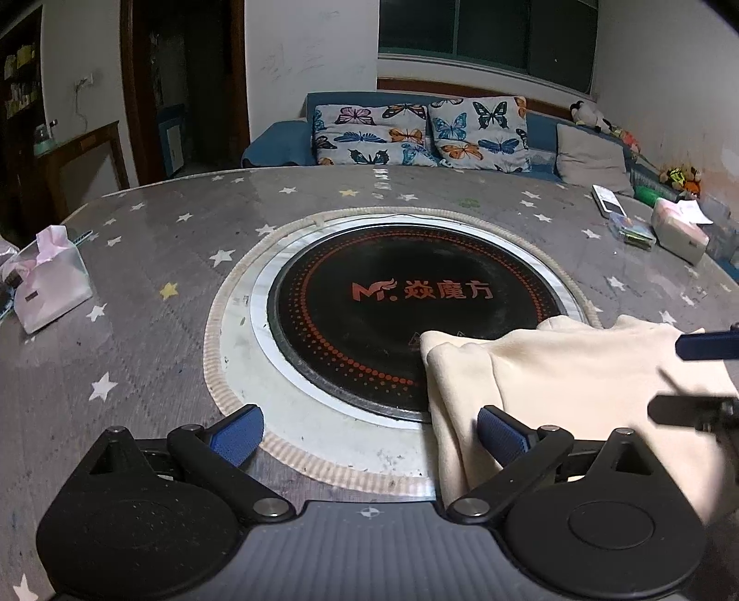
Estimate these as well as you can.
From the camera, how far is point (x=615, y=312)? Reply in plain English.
Close to 25.0 cm.

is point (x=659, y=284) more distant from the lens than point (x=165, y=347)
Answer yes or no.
Yes.

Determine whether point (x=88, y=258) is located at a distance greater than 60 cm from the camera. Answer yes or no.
No.

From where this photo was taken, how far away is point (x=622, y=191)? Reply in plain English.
About 168.1 cm from the camera.

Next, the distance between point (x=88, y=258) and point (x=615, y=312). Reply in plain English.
Just about 56.4 cm.

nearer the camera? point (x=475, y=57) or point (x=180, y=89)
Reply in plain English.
point (x=475, y=57)

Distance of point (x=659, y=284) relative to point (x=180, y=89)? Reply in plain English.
I get 418.4 cm.

